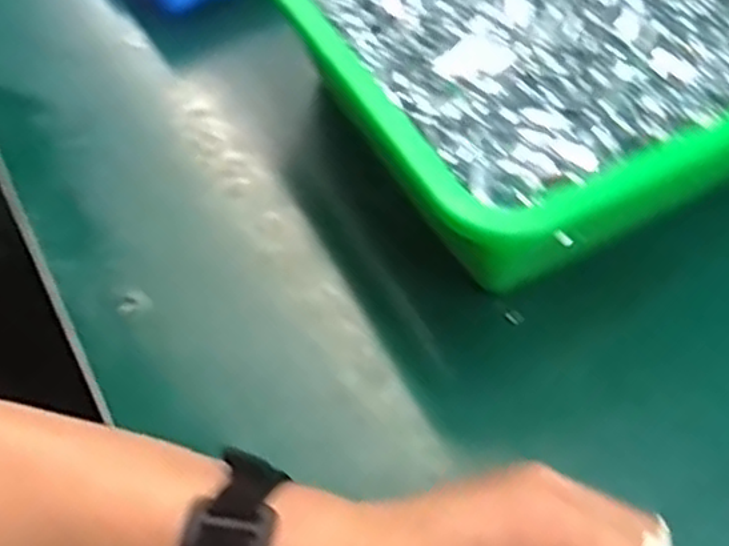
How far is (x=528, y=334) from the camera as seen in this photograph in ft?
1.477

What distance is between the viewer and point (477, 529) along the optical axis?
318mm

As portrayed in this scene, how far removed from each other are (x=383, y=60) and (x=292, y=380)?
18.5cm

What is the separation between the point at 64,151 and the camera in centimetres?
53.4

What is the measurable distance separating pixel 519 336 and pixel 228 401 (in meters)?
0.157

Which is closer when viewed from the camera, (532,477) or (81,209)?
(532,477)

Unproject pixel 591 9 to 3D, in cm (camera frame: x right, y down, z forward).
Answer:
(13.2, -15.3, 46.0)

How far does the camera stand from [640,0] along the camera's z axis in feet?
1.506

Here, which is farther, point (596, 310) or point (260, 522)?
point (596, 310)

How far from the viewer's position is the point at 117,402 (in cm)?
42.1

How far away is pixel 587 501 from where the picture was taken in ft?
1.047

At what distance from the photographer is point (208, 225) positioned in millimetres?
496

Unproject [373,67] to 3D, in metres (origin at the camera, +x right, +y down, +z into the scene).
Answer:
(0.005, -0.116, 0.459)

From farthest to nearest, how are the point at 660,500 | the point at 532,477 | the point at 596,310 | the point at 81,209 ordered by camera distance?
the point at 81,209
the point at 596,310
the point at 660,500
the point at 532,477

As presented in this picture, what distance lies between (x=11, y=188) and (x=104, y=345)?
13.7 centimetres

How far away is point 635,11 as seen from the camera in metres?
0.456

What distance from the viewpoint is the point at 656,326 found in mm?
448

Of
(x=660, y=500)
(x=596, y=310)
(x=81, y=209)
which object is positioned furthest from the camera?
(x=81, y=209)

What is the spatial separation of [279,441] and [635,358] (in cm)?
19.2

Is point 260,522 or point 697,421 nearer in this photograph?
point 260,522

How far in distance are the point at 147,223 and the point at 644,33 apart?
31.2 cm

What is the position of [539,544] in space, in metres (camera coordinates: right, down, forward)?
(0.065, 0.100, 0.309)

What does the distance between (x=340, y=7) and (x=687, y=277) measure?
10.27 inches
